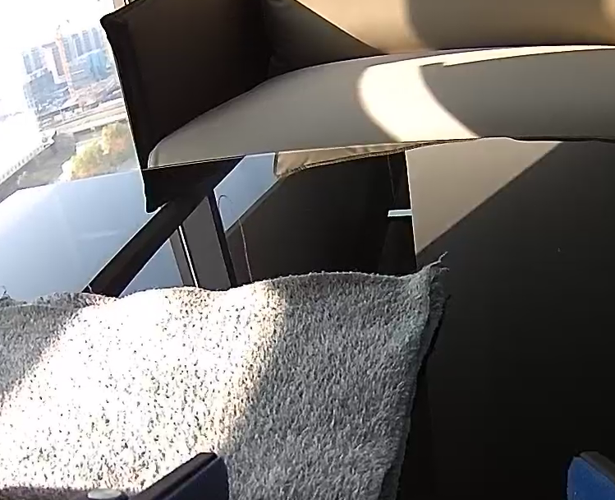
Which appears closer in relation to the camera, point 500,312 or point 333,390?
point 333,390

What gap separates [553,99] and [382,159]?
1.266 ft

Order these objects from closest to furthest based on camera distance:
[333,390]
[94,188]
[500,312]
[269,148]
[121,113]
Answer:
[333,390]
[500,312]
[94,188]
[269,148]
[121,113]

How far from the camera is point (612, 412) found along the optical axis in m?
0.195

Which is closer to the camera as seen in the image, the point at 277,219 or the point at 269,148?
the point at 277,219

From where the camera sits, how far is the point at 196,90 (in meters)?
0.994

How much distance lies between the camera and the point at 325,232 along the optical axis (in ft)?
1.211

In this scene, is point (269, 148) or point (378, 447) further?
point (269, 148)

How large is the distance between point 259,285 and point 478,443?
0.144m

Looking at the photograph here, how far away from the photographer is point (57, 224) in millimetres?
485

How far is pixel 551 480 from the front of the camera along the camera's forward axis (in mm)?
175

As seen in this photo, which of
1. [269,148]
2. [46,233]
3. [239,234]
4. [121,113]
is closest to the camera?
[239,234]

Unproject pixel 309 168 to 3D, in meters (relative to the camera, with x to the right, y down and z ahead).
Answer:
(0.000, -0.064, 0.478)

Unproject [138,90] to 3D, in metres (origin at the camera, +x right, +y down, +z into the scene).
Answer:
(-0.247, -0.230, 0.837)

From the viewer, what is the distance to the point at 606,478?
0.103m

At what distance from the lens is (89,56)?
1982mm

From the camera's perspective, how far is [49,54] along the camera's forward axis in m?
1.774

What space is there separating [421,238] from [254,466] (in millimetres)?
184

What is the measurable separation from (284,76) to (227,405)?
97.0 centimetres

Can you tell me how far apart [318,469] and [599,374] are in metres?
0.116

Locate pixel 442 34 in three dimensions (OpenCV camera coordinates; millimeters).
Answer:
(254, -436, 1148)

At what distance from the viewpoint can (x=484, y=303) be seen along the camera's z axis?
10.71 inches

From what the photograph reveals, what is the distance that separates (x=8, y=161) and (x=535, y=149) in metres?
1.539
